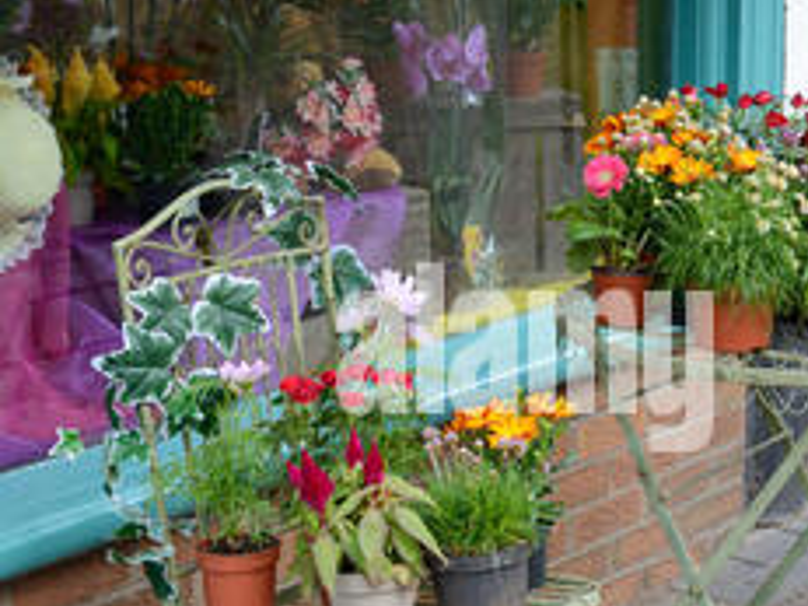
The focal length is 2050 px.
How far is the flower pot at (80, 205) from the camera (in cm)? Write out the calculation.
Edge pixels: (80, 176), (86, 226)
Real size ≈ 9.5 cm
Size in pixels = √((86 − 80)² + (226 − 176)²) = 50 px
Distance from the camera = focal length × real size / size in pixels = 2050 × 9.5 / 50 = 389.5 cm
